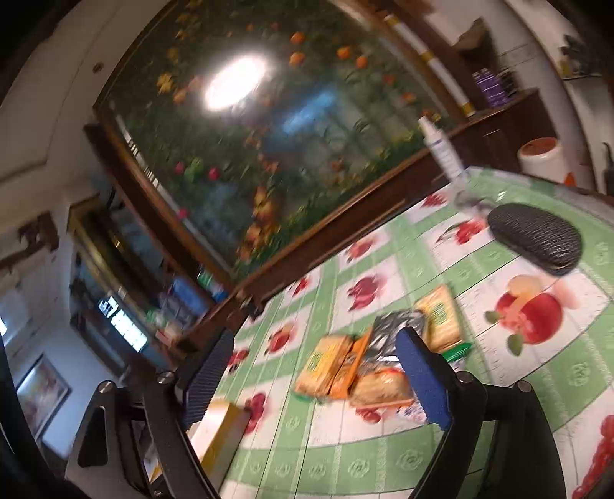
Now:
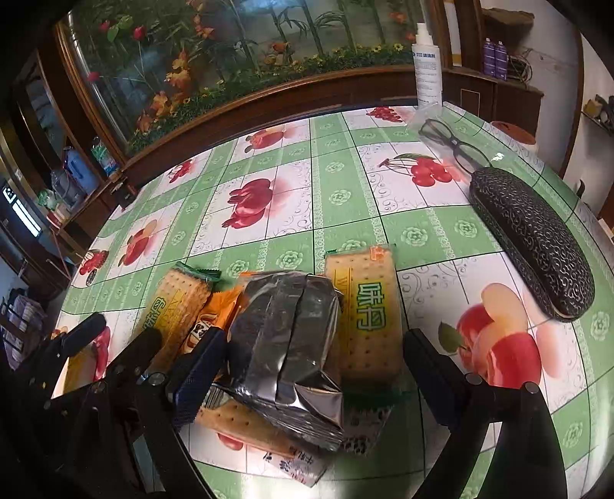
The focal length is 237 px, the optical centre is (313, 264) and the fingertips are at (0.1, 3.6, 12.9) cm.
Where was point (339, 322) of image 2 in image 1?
[425, 326]
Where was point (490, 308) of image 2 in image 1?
[514, 290]
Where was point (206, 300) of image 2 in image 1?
[350, 347]
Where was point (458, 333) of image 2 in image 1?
[496, 312]
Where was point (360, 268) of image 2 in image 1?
[432, 299]
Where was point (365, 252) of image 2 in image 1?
[434, 291]
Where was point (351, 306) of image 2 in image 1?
[429, 317]
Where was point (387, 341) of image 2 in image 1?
[451, 325]
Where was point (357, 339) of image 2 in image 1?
[434, 330]
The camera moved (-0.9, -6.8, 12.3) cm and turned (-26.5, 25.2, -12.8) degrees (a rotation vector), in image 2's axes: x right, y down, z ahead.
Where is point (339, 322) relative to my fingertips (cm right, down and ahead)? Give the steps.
Match in image 1: (425, 326)
Lens distortion: too large to triangulate
Depth ≈ 13.0 cm
Right of the camera = (x − centre x) × depth ÷ focal length = (339 − 313) × 13.0 ÷ 237 = 1.4 cm
Down from the camera = (y − centre y) × depth ÷ focal length = (322 − 264) × 13.0 ÷ 237 = 3.2 cm
From the fingertips = (right, down, depth) − fingertips = (1.4, 3.2, 13.0) − (0.1, 3.6, 12.9) = (1.3, -0.4, 0.1) cm
Is that point where the fingertips would close? yes
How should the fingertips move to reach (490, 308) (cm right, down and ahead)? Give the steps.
Match in image 1: (514, 290)
Lens distortion: too large to triangulate
Depth ≈ 12.7 cm
Right of the camera ≈ 12.1 cm
Down from the camera ≈ 3.0 cm
From the fingertips = (right, down, depth) − fingertips = (12.1, 3.0, 12.7) − (0.1, 3.6, 12.9) = (12.0, -0.6, -0.2) cm
Is that point where the fingertips would close? no
